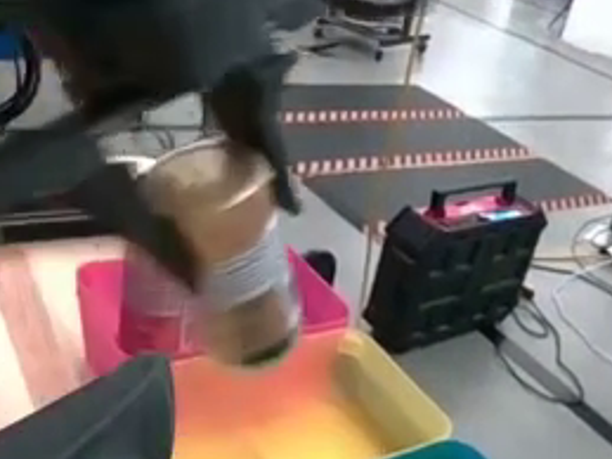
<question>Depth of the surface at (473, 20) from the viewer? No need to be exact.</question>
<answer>That's 253 inches.</answer>
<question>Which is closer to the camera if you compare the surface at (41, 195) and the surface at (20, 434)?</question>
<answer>That would be the surface at (20, 434).</answer>
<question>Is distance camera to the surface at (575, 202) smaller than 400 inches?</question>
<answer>Yes.</answer>
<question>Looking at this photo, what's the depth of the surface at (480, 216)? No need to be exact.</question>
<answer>Estimated at 101 inches.</answer>
